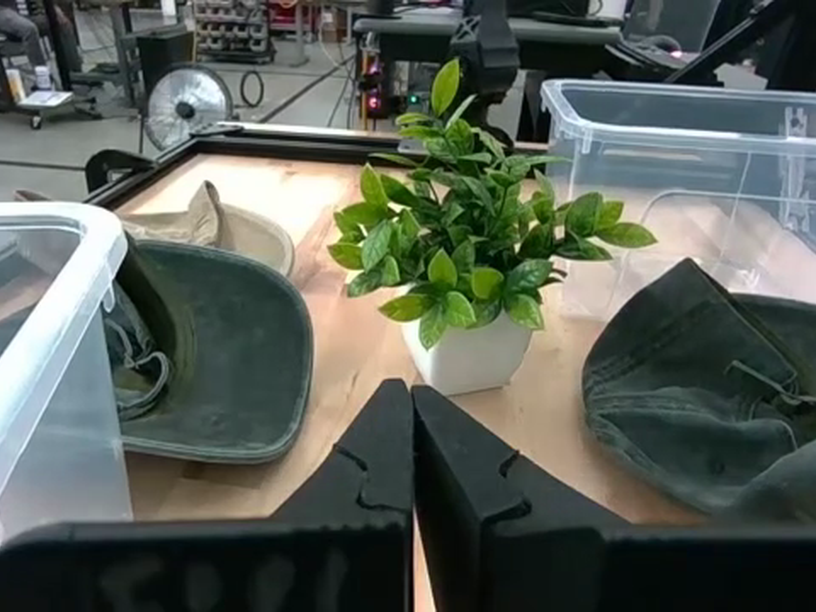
Question: Tell me the gap between the fingertips and the potted plant at [471, 255]. Report lengths in cm. A rough figure will do. Say it as you would aloud.
Answer: nineteen centimetres

